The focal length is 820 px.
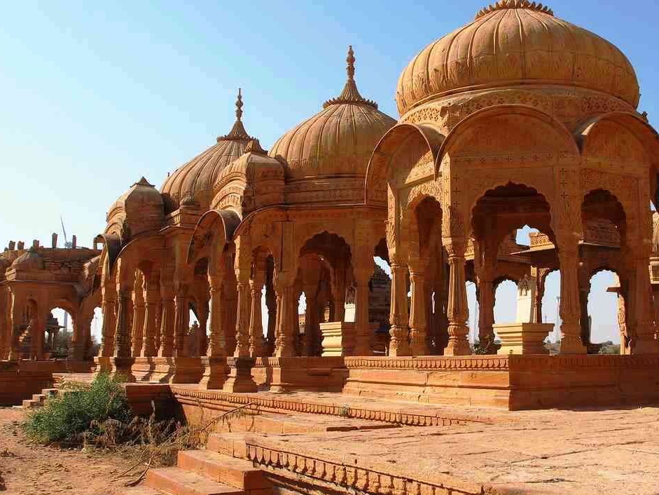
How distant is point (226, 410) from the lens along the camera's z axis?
1412 cm

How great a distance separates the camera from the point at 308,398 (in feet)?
40.8

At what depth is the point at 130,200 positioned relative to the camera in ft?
77.3

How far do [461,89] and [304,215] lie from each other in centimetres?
571

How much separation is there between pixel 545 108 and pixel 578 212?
1.79 meters

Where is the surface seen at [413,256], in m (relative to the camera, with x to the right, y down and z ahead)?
(1.40, 0.16, 13.58)

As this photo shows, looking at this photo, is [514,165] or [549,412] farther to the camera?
[514,165]

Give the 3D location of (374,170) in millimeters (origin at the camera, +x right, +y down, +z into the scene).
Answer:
(804, -1377, 14604)

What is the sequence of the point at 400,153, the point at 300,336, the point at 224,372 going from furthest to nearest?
1. the point at 300,336
2. the point at 224,372
3. the point at 400,153

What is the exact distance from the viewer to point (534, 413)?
896cm

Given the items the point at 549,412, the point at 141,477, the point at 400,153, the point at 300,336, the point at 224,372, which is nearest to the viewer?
the point at 549,412

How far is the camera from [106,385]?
53.7 feet

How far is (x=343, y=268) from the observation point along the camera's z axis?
22884mm

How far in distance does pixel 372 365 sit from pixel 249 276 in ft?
18.8

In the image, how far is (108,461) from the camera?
12.5 m

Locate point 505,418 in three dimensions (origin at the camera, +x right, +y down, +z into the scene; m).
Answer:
(1.79, 1.75, 8.26)

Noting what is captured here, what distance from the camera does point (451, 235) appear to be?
12193 millimetres

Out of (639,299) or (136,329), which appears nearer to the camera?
(639,299)

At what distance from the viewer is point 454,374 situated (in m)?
10.8

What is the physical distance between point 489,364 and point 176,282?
44.4 ft

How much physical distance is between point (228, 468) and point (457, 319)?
6.87m

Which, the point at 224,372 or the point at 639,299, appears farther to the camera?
the point at 224,372

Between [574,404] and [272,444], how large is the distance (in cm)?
582
